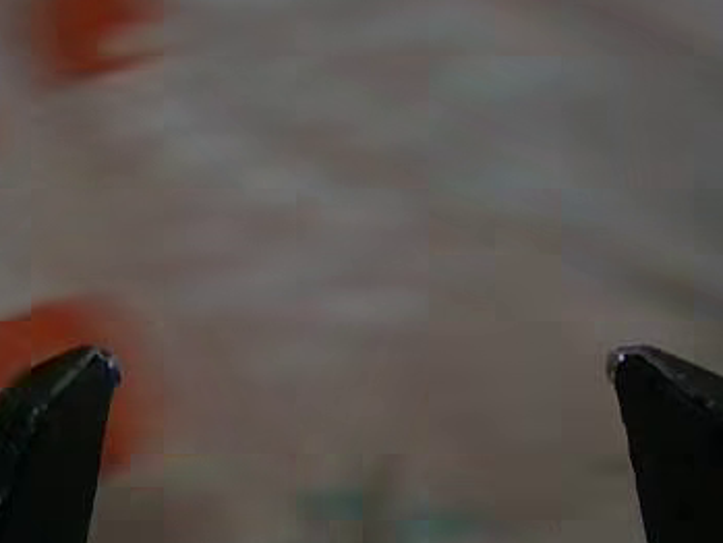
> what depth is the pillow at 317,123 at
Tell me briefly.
I'd say 0.237 m.
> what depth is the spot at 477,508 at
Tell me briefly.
I'd say 0.242 m.
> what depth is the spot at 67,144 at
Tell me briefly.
I'd say 0.267 m.
